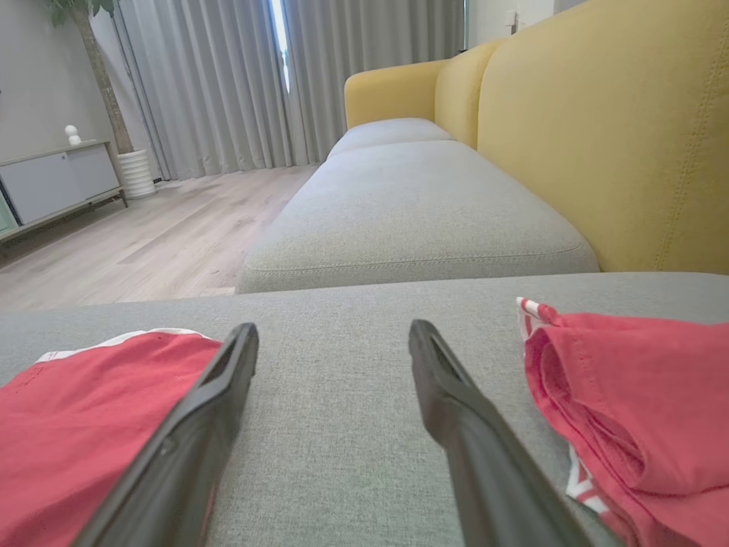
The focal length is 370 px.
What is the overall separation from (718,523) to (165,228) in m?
2.38

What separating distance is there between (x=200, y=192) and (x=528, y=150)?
2706 mm

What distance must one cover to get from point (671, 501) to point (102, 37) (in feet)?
14.07

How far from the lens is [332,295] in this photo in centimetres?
39.2

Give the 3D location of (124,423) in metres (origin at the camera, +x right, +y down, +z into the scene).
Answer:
(-0.127, 0.079, 0.181)

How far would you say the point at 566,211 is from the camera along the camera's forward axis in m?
0.70

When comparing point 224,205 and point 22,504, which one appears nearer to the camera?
point 22,504

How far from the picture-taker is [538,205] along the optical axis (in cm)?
67.6

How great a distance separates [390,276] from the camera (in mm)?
554

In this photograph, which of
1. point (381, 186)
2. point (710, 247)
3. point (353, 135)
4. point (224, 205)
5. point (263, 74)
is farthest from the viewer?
point (263, 74)

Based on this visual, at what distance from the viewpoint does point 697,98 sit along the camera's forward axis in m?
0.44

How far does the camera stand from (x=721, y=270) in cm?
48.1

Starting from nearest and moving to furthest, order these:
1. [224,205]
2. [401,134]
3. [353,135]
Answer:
[401,134] < [353,135] < [224,205]

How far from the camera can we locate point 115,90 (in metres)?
3.09

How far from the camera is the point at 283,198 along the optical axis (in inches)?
96.56

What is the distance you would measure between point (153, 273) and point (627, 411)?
5.470 ft

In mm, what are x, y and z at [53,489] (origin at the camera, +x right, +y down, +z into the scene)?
(-141, 98, 147)

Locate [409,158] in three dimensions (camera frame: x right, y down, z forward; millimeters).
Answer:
(126, -327, 1116)

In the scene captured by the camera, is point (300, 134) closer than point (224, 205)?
No

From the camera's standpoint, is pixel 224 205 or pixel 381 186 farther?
pixel 224 205

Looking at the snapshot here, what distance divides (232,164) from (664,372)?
3.93 m

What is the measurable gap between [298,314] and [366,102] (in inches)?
101.48

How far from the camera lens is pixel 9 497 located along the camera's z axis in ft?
0.48
